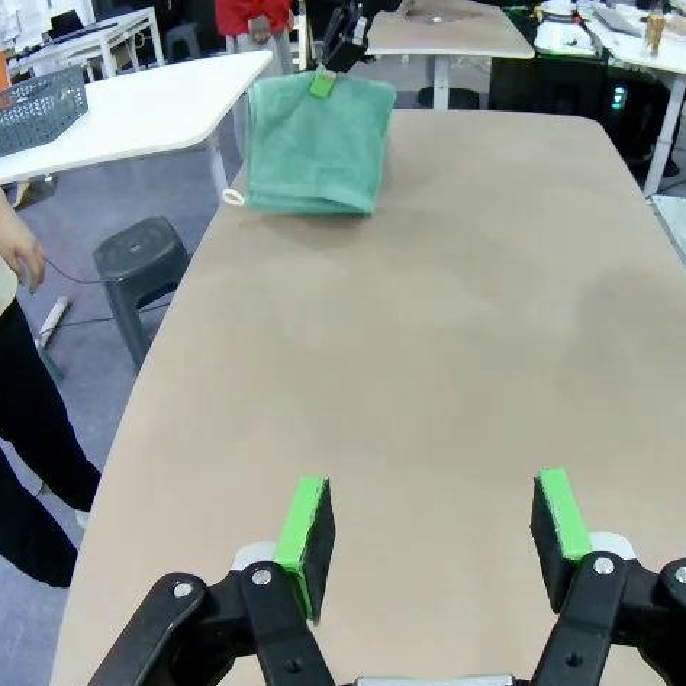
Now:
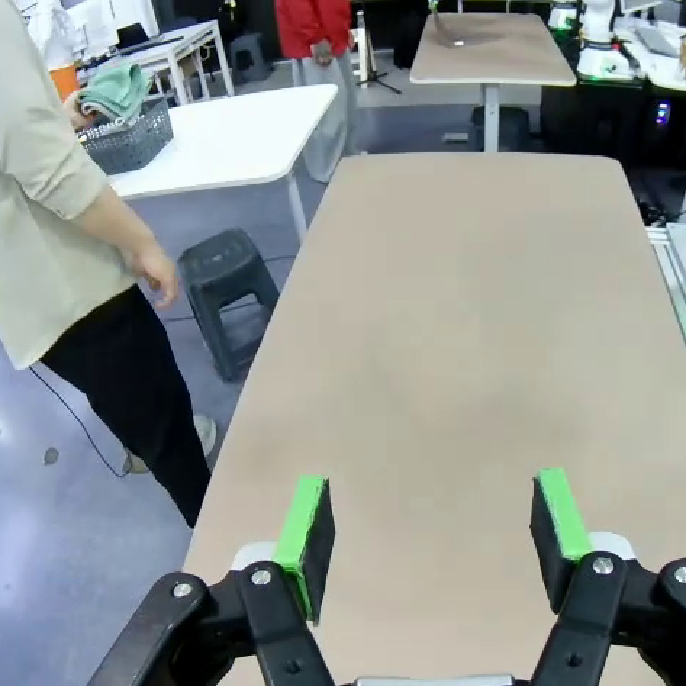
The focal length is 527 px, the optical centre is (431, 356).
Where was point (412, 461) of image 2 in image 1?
[367, 500]
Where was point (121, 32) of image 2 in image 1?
[55, 20]
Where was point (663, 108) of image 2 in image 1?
[619, 92]
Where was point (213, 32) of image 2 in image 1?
[149, 20]
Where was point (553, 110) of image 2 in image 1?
[505, 93]
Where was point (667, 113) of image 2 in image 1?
[624, 98]
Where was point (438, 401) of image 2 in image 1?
[400, 409]
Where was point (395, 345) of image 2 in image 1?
[336, 333]
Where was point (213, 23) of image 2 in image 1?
[150, 11]
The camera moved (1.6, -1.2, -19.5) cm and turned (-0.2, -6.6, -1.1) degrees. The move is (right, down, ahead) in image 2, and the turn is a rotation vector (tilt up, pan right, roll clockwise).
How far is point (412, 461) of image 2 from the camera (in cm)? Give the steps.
Same point in image 1: (367, 500)
Lens distortion: small
With the camera's turn undone = (367, 500) rotated by (0.2, 6.6, 1.1) degrees = (425, 496)
Shift in y = 496 - 461 = 35 px
Pixels from centre = 496 - 356 = 140 px
Depth = (focal length × move down - pixels from centre × move ahead) / shift = (527 × (-1.2) - 140 × (-19.5)) / 35 = (-632.4 - (-2730)) / 35 = 2097.6 / 35 = 59.9 cm
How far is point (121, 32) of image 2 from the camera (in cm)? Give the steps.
Same point in image 1: (55, 20)
Lens distortion: too large to triangulate
Depth by eye ≈ 305.9 cm
